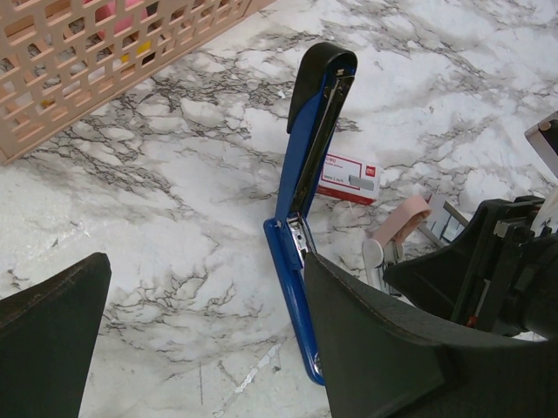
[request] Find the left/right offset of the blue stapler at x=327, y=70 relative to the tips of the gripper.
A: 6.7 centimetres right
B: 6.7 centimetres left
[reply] A
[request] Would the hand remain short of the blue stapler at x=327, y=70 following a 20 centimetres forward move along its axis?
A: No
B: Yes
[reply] A
